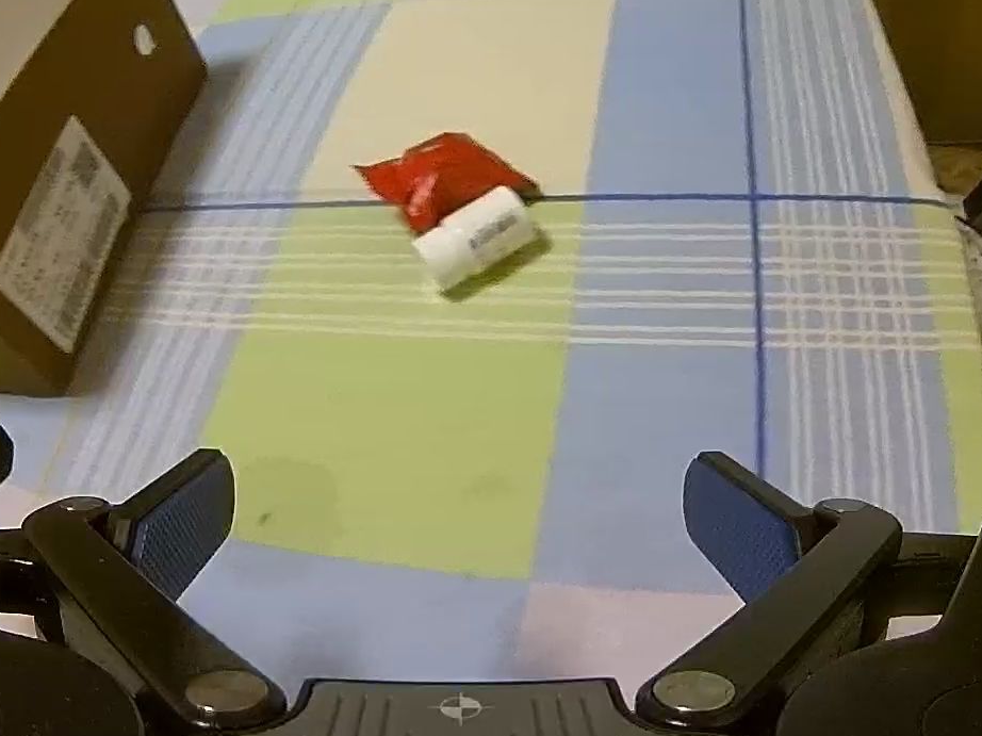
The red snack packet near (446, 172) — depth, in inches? approximately 13.6 inches
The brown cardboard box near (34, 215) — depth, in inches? approximately 13.1 inches
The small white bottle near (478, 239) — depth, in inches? approximately 12.9 inches
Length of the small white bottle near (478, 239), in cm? approximately 4.9 centimeters
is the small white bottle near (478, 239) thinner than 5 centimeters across yes
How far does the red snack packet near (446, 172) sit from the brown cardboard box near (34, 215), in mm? approximately 192 millimeters
